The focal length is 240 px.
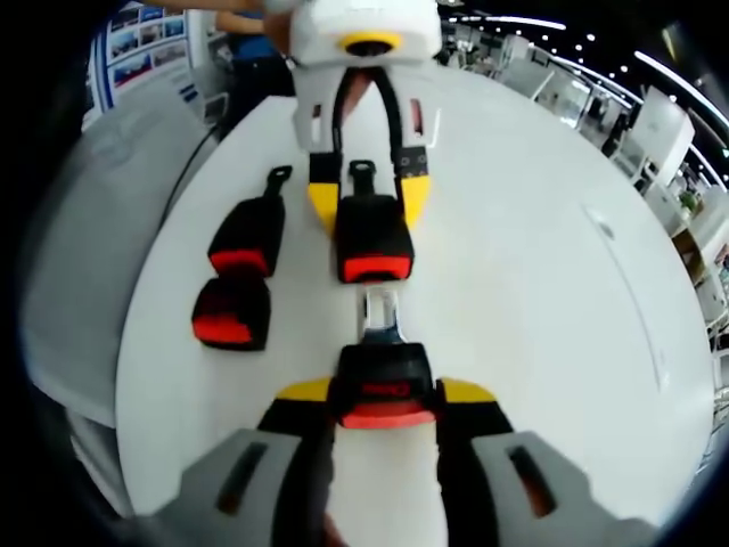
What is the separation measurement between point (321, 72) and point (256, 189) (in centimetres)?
15.7

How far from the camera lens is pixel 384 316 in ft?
0.506

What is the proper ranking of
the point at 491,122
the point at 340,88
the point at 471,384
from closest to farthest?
1. the point at 471,384
2. the point at 340,88
3. the point at 491,122

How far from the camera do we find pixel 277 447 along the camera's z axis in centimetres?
5.6

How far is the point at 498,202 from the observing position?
0.758 ft

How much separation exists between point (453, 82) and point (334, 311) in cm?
94.3

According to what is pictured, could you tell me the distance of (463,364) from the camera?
0.459 feet

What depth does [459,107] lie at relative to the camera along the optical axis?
1.412ft

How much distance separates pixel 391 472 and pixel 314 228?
187 mm

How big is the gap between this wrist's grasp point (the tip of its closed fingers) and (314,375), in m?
0.040

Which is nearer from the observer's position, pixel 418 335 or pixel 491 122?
pixel 418 335

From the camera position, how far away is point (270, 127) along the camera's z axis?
13.00 inches

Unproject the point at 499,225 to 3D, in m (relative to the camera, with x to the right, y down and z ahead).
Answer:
(0.124, -0.051, 0.211)

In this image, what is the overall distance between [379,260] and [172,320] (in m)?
0.175

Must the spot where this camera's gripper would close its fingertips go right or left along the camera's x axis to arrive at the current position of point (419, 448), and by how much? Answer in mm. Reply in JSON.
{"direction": "right", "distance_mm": 22}

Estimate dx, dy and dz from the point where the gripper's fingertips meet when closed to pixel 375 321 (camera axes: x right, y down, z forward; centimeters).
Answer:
(-0.3, -3.3, 2.7)

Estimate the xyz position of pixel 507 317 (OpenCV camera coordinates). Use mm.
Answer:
(99, 30, 158)

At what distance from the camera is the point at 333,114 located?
0.132 m

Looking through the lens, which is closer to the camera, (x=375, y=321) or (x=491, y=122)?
(x=375, y=321)

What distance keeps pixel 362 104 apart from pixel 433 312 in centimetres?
43.8

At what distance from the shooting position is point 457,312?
6.27 inches

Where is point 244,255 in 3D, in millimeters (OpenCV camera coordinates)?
(-87, -14, 146)

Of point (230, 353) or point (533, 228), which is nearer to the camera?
point (230, 353)

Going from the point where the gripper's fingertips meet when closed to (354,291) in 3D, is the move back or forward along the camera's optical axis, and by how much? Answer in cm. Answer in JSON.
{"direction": "forward", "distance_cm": 4.0}

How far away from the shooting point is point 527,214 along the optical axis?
0.225m

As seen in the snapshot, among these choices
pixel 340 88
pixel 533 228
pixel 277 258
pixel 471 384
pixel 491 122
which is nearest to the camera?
pixel 471 384

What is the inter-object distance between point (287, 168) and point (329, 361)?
0.217 m
